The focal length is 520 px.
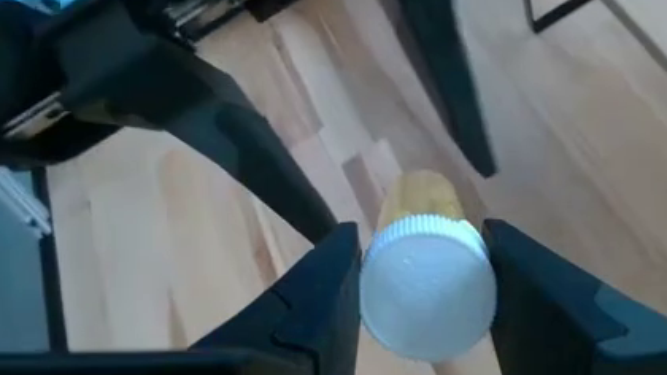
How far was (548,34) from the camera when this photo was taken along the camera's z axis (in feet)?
1.28

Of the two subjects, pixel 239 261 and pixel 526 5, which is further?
pixel 239 261

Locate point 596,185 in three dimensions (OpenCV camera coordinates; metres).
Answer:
(0.184, -0.001, 0.346)

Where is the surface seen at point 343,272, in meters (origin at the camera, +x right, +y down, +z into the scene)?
(0.002, 0.013, 0.082)

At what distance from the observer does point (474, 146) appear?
14.0 centimetres

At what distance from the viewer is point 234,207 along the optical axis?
475mm

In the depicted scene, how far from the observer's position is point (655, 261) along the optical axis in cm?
31.9

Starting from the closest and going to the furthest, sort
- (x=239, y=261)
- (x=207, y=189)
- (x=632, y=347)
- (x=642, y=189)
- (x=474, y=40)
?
(x=632, y=347), (x=642, y=189), (x=474, y=40), (x=239, y=261), (x=207, y=189)

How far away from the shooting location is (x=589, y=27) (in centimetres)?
37.6

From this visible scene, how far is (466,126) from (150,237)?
0.43 metres

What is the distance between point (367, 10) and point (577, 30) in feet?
0.61

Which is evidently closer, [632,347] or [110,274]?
[632,347]

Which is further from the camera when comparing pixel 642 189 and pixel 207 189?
pixel 207 189

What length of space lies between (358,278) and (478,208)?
0.999 ft

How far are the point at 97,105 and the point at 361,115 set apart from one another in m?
0.31

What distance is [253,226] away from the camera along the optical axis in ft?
1.51

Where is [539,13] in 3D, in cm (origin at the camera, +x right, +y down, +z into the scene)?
(16.7, -14.1, 39.6)

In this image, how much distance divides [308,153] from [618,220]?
25.1 cm

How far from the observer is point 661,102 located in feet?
1.12

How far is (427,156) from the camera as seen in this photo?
0.41m

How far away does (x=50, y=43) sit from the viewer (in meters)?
0.14

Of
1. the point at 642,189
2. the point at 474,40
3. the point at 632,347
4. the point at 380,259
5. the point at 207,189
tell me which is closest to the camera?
the point at 632,347

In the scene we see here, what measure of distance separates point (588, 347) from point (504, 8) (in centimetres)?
40.5
